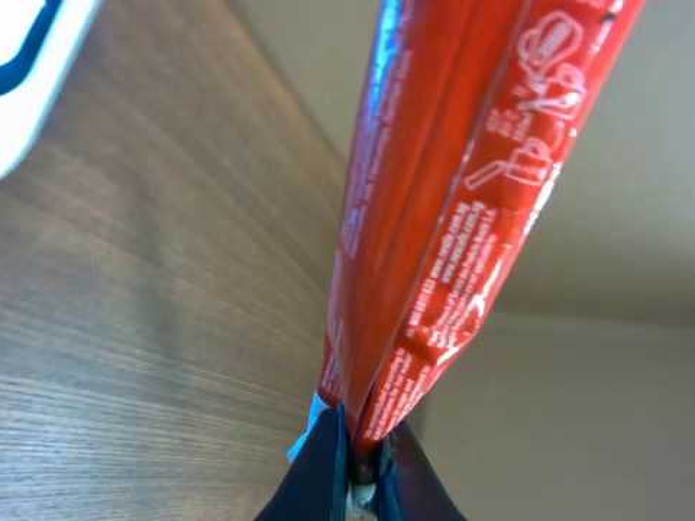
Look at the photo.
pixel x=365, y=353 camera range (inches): 3.0
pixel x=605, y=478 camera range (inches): 24.1
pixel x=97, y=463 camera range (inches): 8.9
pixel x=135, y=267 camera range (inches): 9.4
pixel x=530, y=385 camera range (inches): 27.6
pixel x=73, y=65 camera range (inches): 7.9
